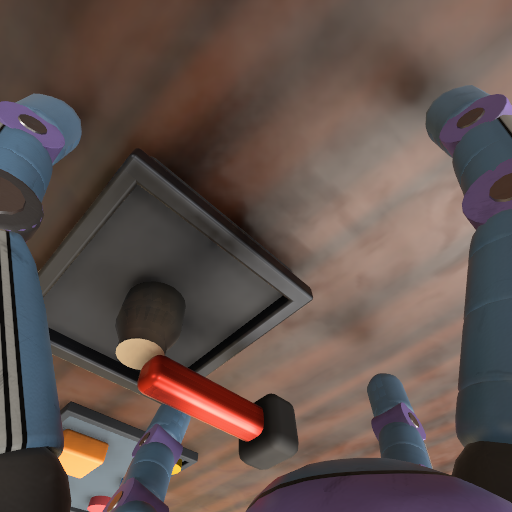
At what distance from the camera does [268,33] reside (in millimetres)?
130

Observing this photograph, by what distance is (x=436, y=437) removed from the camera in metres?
0.31

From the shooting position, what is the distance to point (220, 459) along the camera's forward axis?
31.9 centimetres

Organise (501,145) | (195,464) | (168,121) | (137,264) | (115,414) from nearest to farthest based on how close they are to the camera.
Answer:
(501,145)
(168,121)
(137,264)
(115,414)
(195,464)

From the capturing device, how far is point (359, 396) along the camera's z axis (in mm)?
269

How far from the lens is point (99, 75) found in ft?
0.45

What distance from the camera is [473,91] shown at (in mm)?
116

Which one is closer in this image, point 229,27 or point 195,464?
point 229,27

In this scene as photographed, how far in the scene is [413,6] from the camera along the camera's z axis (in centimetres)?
12.6

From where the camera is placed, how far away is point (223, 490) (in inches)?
14.08

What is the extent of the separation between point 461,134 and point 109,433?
315 millimetres

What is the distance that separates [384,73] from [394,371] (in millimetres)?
204

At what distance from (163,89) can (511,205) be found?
129 millimetres

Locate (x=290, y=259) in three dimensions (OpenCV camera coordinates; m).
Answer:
(0.020, 0.002, 0.190)

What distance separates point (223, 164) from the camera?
15.8 centimetres

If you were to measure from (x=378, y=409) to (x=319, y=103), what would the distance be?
0.16 m

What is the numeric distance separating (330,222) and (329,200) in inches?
0.51

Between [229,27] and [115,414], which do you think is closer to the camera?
[229,27]

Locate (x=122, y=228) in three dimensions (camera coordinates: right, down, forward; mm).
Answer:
(-62, -13, 155)

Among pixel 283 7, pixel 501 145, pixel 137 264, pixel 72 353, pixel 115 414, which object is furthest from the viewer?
pixel 115 414

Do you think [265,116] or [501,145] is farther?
[265,116]

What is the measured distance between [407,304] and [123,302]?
170 millimetres

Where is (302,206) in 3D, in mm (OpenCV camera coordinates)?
(24, -25, 172)
